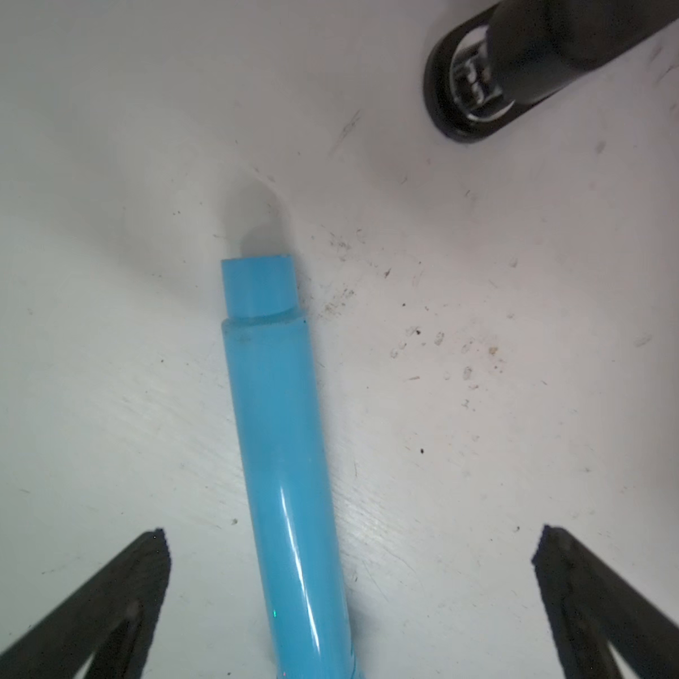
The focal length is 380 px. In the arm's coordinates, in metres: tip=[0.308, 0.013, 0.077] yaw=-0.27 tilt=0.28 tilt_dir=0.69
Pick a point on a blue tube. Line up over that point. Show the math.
Blue tube: pixel (265, 329)
Going straight down, the gripper lands at: (327, 414)
Gap right in the image ≈ -0.022 m
Gap up in the image ≈ 0.044 m
Image right, in the arm's axes = (cos(yaw), sin(yaw)) = (cos(-0.27), sin(-0.27)) = (0.964, -0.267)
Image up, in the arm's axes = (-sin(yaw), cos(yaw)) = (0.267, 0.964)
Move = gap right × image right + gap up × image up = -0.022 × (0.964, -0.267) + 0.044 × (0.267, 0.964) = (-0.009, 0.048) m
Target = tip + move = (0.308, 0.013) + (-0.009, 0.048) = (0.299, 0.061) m
Distance to move = √((-0.009)² + 0.048²) = 0.049 m
Already lined up (within 0.02 m)? 0.049 ≥ 0.02, so no
